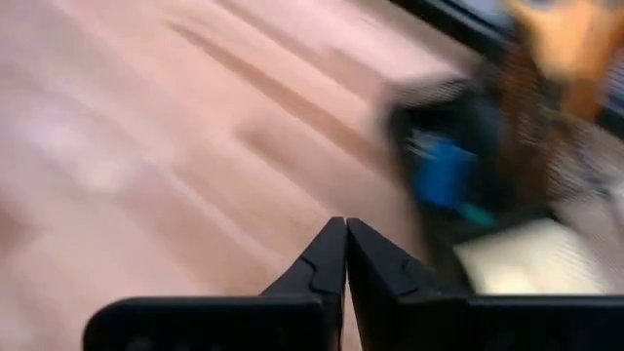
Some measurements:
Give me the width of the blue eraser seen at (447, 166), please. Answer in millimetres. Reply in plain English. A grasp on the blue eraser seen at (447, 166) requires a jaw opening of about 33 millimetres.
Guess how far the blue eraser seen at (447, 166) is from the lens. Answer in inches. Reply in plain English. The blue eraser seen at (447, 166) has a depth from the camera of 8.8 inches.
